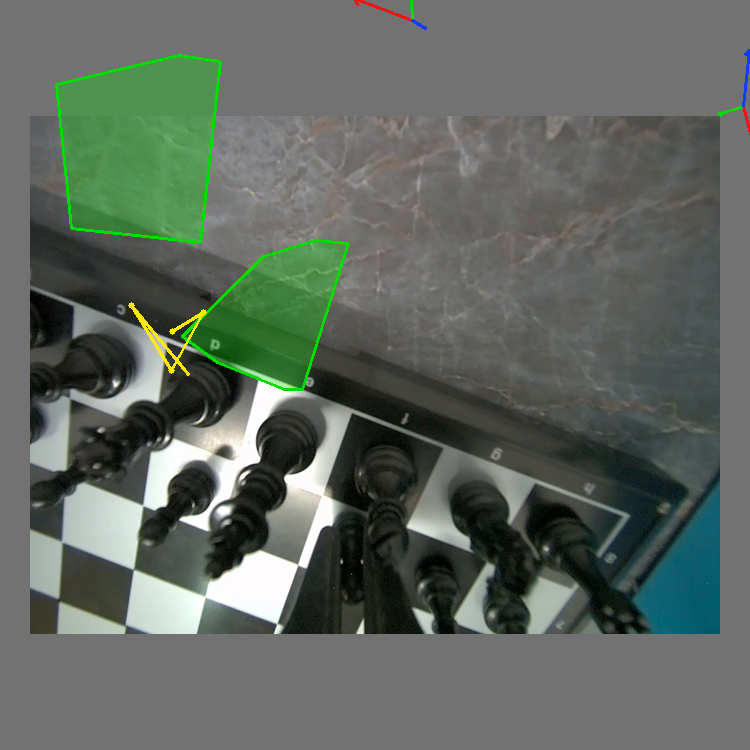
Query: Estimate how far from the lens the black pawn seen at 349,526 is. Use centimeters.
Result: 9.8 centimeters
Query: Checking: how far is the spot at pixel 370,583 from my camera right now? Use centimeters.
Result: 6.9 centimeters
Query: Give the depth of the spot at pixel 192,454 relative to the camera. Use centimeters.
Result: 9.7 centimeters
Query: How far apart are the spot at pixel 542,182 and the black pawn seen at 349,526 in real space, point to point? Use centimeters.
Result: 11.8 centimeters
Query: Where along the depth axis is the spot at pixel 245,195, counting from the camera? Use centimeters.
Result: 9.2 centimeters
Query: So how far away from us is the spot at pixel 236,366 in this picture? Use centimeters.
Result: 8.9 centimeters
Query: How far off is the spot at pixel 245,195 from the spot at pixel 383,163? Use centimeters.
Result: 4.5 centimeters
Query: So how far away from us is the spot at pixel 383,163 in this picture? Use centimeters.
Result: 9.0 centimeters
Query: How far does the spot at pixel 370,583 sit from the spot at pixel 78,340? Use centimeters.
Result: 10.5 centimeters
